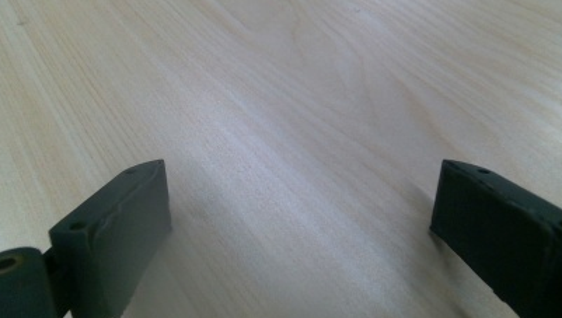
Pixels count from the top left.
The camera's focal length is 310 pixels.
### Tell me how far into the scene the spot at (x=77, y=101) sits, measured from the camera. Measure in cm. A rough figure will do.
Looking through the camera, the spot at (x=77, y=101) is about 12 centimetres away.

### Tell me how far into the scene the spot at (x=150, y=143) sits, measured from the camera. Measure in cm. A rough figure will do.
Looking through the camera, the spot at (x=150, y=143) is about 11 centimetres away.

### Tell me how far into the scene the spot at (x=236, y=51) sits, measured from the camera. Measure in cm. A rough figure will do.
Looking through the camera, the spot at (x=236, y=51) is about 13 centimetres away.

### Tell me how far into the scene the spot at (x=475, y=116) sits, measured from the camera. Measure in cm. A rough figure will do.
Looking through the camera, the spot at (x=475, y=116) is about 12 centimetres away.

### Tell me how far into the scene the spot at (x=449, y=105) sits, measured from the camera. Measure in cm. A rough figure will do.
Looking through the camera, the spot at (x=449, y=105) is about 12 centimetres away.

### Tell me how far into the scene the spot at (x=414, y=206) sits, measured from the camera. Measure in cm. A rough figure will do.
Looking through the camera, the spot at (x=414, y=206) is about 10 centimetres away.

